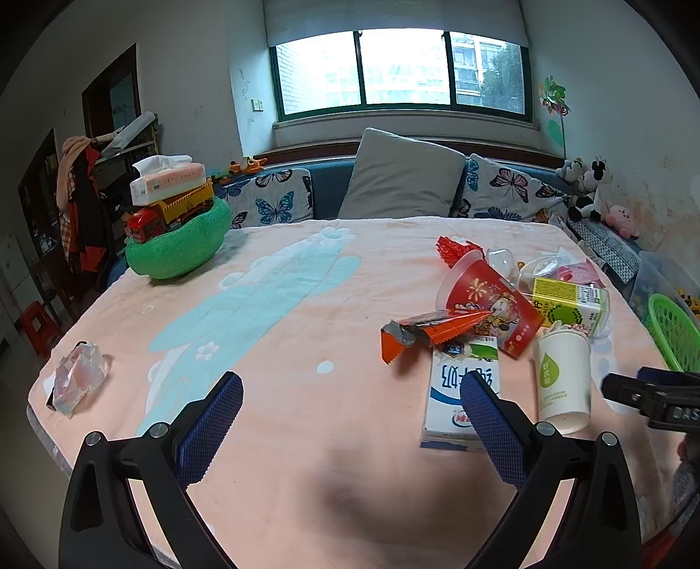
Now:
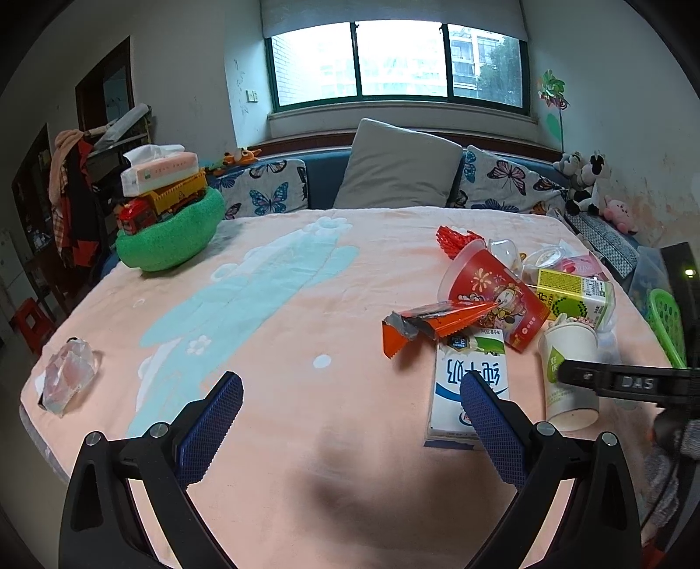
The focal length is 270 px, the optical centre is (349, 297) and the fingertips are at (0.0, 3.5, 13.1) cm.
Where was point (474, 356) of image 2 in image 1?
[468, 362]
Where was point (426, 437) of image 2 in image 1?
[421, 438]
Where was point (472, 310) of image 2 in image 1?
[466, 319]
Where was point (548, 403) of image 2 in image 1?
[541, 407]
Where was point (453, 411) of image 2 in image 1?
[447, 413]
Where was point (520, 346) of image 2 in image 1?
[515, 352]
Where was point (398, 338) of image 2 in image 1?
[395, 345]
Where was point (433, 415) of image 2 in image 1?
[427, 417]
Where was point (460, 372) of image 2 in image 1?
[454, 377]
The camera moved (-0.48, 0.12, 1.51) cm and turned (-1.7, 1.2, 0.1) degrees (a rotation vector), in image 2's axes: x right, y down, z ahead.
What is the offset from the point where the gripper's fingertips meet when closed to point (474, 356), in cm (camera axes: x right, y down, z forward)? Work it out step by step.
Same point in image 1: (468, 362)
Lens distortion: too large to triangulate
Depth by eye ≈ 20.7 cm
Right of the camera ≈ 10.6 cm
Down from the camera ≈ 5.0 cm
From the fingertips = (right, down, depth) − fingertips = (10.6, 5.0, 20.7) − (0.0, 3.5, 13.1) = (10.6, 1.5, 7.6) cm
Between the fingers? no
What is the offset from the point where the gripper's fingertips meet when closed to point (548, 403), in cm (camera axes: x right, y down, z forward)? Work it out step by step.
Same point in image 1: (541, 407)
Lens distortion: too large to triangulate
Depth by eye ≈ 17.0 cm
Right of the camera ≈ 17.0 cm
Down from the camera ≈ 9.0 cm
From the fingertips = (right, down, depth) − fingertips = (17.0, 9.0, 17.0) − (0.0, 3.5, 13.1) = (17.0, 5.5, 3.9) cm
Between the fingers? no
